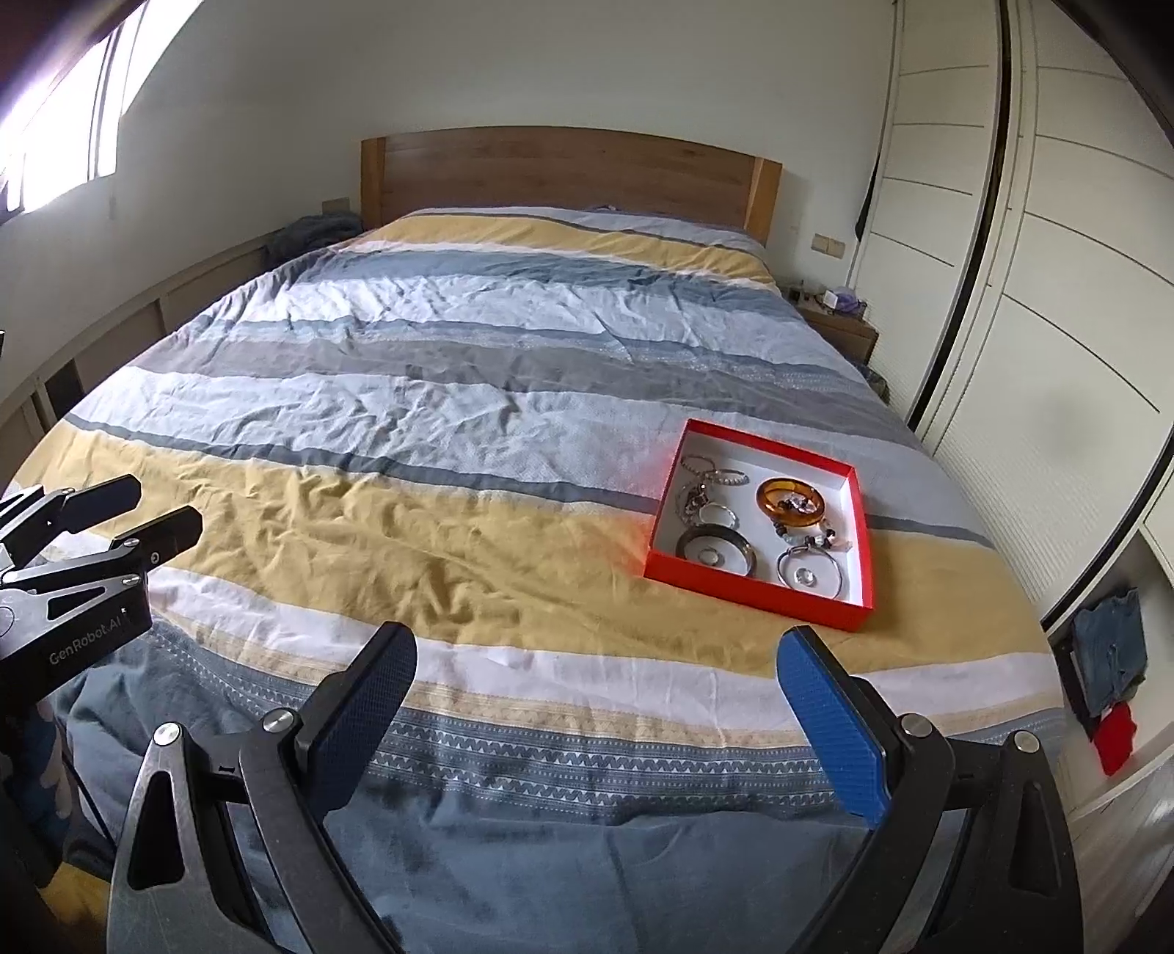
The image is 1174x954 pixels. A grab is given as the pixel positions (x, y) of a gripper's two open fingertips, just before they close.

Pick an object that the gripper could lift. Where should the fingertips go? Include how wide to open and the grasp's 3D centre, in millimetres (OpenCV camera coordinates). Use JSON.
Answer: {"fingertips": [[801, 510], [837, 527]], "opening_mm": 45, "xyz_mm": [233, 20, 437]}

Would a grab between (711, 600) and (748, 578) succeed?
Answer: Yes

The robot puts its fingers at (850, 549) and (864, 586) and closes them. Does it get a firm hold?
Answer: No

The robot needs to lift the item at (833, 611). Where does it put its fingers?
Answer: [[836, 555], [876, 579]]

